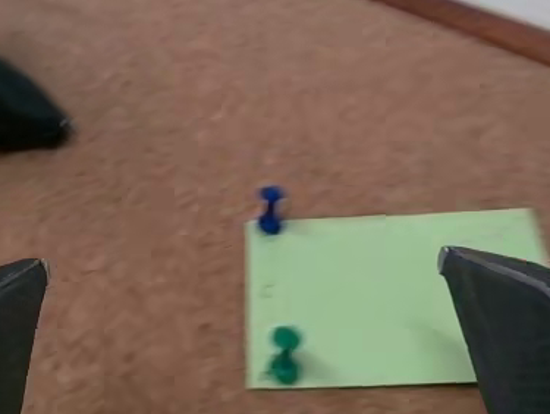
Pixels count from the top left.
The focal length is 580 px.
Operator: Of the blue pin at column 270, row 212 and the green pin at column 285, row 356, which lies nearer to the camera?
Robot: The green pin is in front.
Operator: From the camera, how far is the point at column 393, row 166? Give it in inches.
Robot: Estimated at 7.2 inches.
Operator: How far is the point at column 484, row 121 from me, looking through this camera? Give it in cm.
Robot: Roughly 19.7 centimeters from the viewpoint.
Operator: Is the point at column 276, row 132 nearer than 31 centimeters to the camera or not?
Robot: Yes.
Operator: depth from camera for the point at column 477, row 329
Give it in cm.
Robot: I'd say 9.8 centimeters.
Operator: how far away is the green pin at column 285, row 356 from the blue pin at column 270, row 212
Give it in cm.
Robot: 4.2 centimeters
